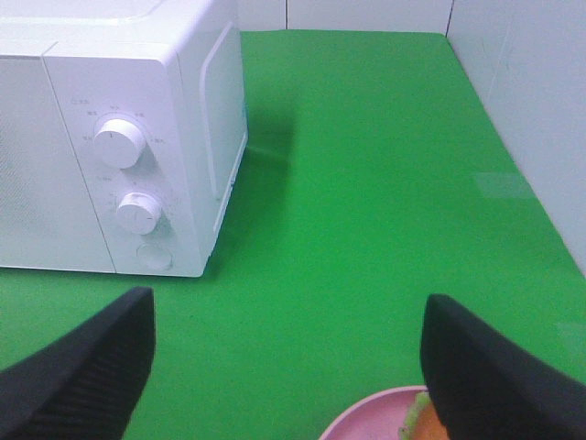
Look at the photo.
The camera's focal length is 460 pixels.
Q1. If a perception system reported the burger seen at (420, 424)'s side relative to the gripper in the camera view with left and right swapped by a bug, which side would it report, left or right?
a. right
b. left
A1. b

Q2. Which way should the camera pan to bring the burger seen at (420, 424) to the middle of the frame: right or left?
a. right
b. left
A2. a

